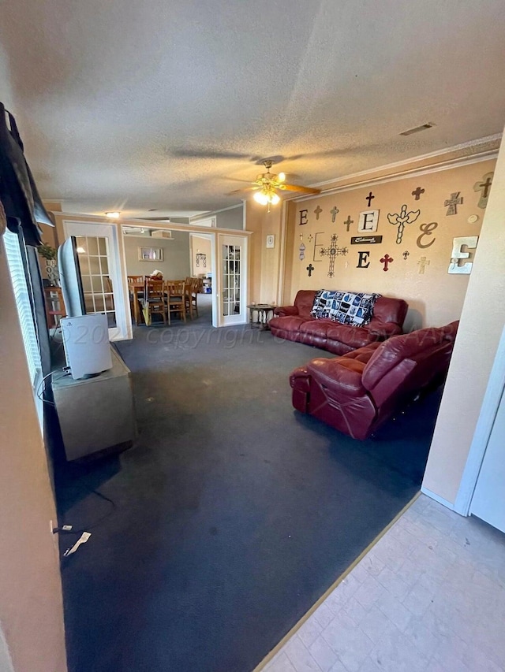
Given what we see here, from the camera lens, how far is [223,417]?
2627mm

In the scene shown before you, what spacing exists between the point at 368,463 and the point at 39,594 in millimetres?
1943

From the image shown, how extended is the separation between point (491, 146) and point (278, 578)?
4.53 metres

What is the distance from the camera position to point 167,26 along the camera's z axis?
4.91 ft

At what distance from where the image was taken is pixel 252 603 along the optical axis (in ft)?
3.94

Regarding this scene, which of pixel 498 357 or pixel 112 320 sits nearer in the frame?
pixel 498 357

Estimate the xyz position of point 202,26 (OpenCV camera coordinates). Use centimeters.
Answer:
(-27, -167, 150)

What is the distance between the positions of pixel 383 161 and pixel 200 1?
3.25 m

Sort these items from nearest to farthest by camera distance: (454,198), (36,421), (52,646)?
1. (52,646)
2. (36,421)
3. (454,198)

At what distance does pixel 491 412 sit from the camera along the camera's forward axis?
143 centimetres

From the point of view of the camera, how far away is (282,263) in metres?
5.89

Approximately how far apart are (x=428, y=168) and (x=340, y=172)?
116 centimetres

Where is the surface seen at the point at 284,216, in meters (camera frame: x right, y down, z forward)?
(0.65, -2.43, 5.64)

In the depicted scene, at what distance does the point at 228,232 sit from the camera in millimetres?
5727

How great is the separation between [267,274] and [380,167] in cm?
292

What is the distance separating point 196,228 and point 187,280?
5.94 feet

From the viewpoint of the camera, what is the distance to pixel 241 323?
257 inches

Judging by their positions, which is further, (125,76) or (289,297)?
(289,297)

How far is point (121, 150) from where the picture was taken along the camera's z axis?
3148mm

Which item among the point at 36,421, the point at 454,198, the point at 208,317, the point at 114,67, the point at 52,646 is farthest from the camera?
the point at 208,317

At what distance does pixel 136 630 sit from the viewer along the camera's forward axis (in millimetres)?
1102

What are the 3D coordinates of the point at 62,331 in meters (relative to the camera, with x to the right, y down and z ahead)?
(-1.19, -0.03, 1.75)
